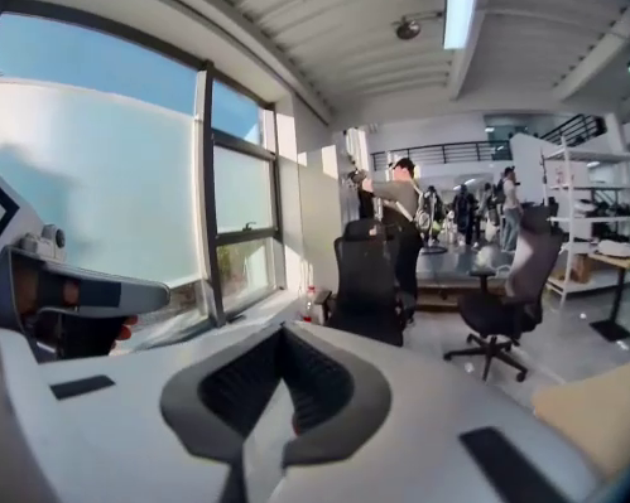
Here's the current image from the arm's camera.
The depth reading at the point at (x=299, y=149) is 6.0 feet.
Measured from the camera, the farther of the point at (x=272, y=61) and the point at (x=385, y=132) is the point at (x=385, y=132).
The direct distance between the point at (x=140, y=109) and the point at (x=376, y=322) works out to 6.8 feet.
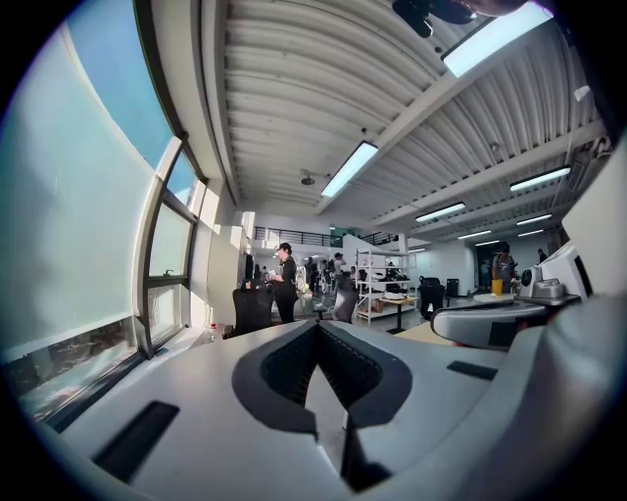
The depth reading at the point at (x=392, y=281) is 12.4 feet.
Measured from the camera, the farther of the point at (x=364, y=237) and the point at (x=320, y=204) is the point at (x=364, y=237).
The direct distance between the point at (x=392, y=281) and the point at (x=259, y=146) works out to 13.9 feet.
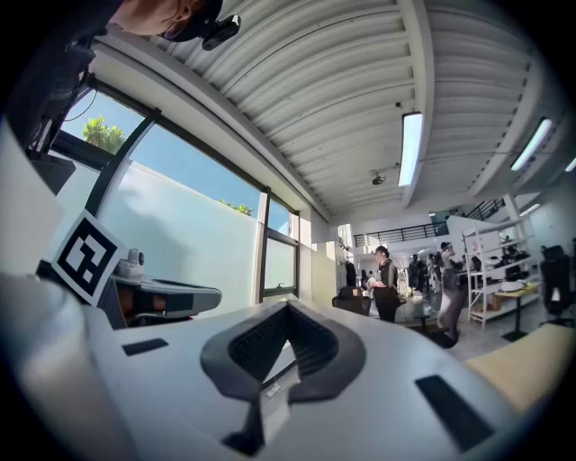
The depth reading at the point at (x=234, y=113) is 3.4 feet.
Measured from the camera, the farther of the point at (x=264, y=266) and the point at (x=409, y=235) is the point at (x=409, y=235).
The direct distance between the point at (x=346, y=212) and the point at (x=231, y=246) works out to 9.0 feet.
